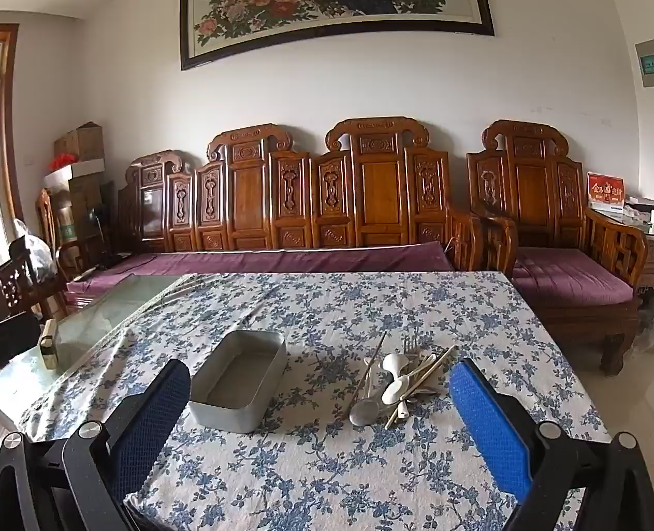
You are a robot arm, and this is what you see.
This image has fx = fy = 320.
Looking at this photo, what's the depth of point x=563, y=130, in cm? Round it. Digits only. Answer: 128
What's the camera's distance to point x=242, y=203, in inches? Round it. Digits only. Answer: 67
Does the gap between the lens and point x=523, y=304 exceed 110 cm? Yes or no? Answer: no
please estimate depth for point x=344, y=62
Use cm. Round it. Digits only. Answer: 144
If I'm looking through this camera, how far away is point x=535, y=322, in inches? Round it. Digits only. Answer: 24
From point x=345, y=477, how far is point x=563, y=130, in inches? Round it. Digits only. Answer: 74
